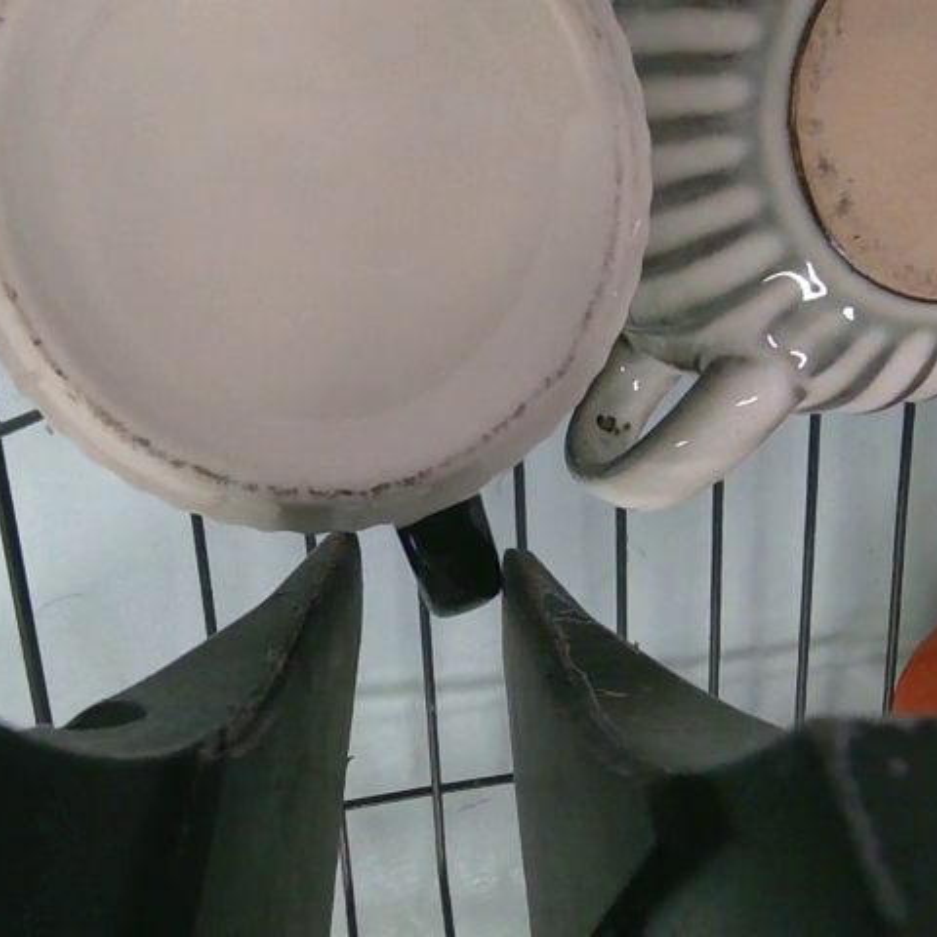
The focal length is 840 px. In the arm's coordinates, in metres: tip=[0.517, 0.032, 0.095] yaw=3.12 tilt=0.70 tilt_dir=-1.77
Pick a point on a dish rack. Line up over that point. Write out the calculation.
Dish rack: pixel (674, 574)
Going straight down, the gripper lands at: (425, 571)
Offset right in the image ~ 0.084 m
Offset up in the image ~ -0.031 m
Image right, in the arm's axes = (cos(yaw), sin(yaw)) = (cos(3.12), sin(3.12)) = (-1.000, 0.022)
Image up, in the arm's axes = (-sin(yaw), cos(yaw)) = (-0.022, -1.000)
Move = offset right * image right + offset up * image up = 0.084 * (-1.000, 0.022) + (-0.031) * (-0.022, -1.000) = (-0.083, 0.033) m
Goal = tip + move = (0.517, 0.032) + (-0.083, 0.033) = (0.434, 0.065) m
Distance to move = sqrt((-0.083)**2 + 0.033**2) = 0.089 m
Already lined up (within 0.02 m)? 0.089 >= 0.02, so no
